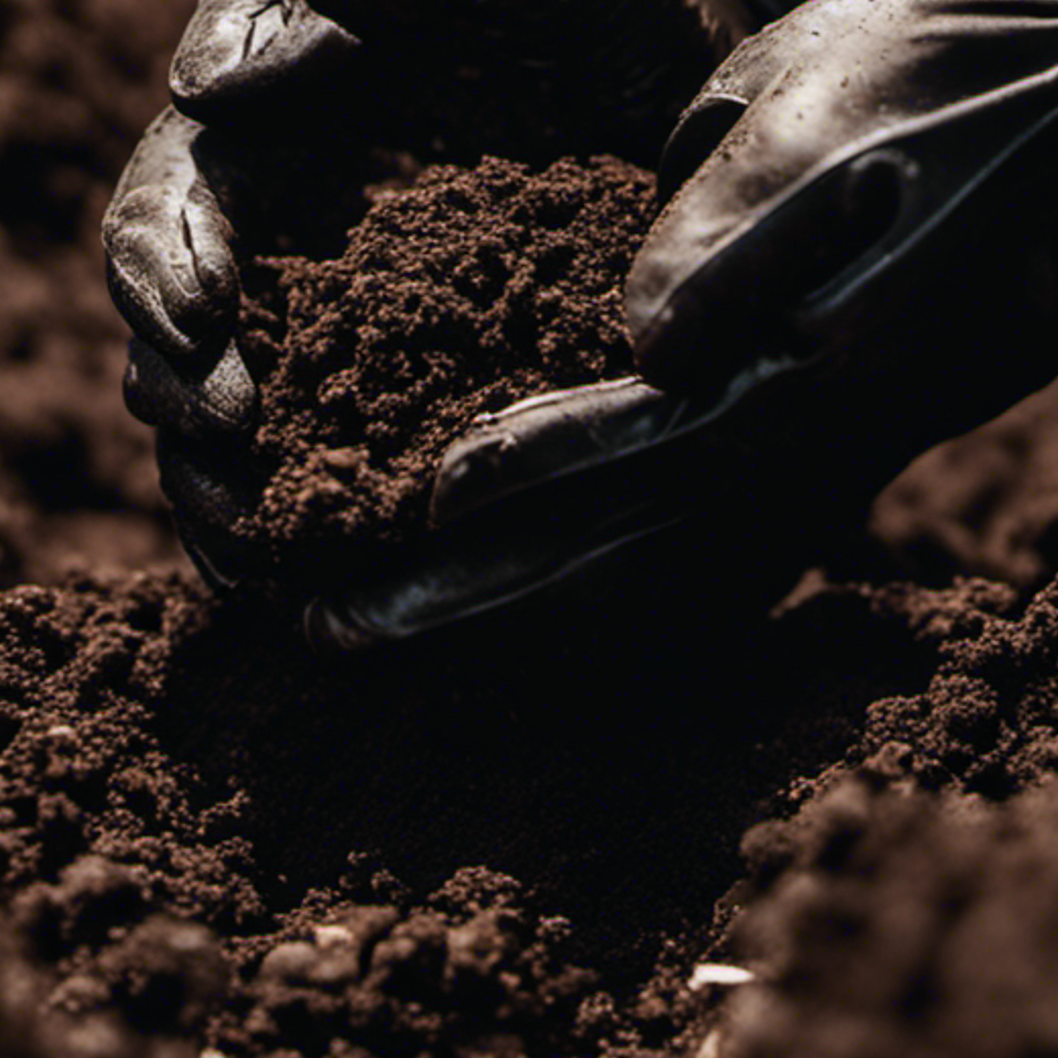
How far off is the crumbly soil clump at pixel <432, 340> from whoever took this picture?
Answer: The crumbly soil clump at pixel <432, 340> sits about 49.7cm away.
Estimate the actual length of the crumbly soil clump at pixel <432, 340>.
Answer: Looks like 9.2cm.
